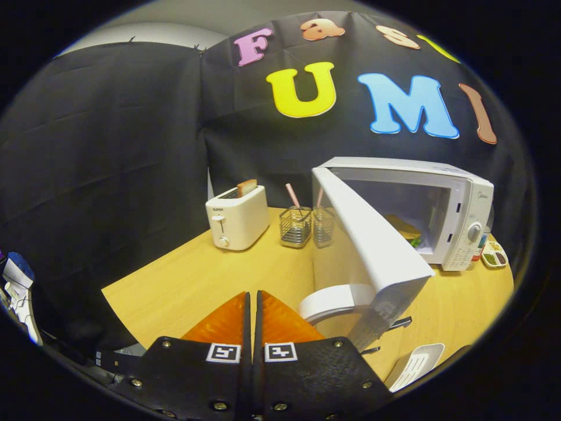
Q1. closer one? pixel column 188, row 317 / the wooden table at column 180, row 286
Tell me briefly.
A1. Pixel column 188, row 317, it seems.

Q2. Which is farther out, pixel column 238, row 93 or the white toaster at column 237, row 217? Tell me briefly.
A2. It's pixel column 238, row 93.

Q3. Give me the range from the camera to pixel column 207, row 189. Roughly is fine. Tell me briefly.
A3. That's 40 inches.

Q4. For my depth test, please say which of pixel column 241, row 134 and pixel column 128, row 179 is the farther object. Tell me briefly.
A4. I'd go with pixel column 241, row 134.

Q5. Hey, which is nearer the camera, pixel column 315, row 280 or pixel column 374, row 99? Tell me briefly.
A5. Going with pixel column 315, row 280.

